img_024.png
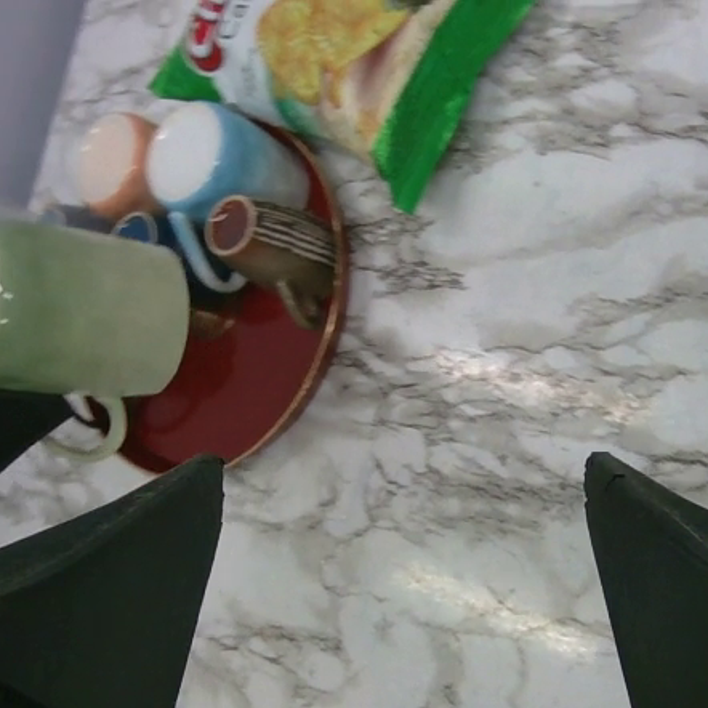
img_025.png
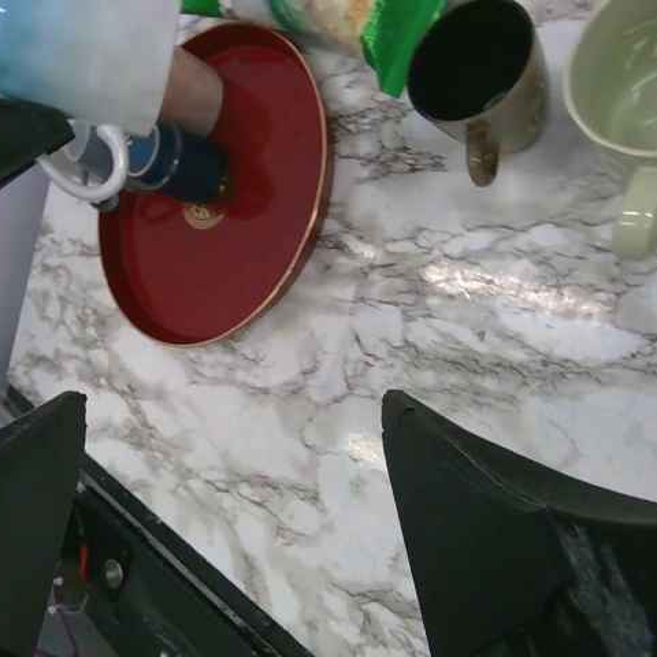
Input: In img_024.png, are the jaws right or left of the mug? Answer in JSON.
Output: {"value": "right"}
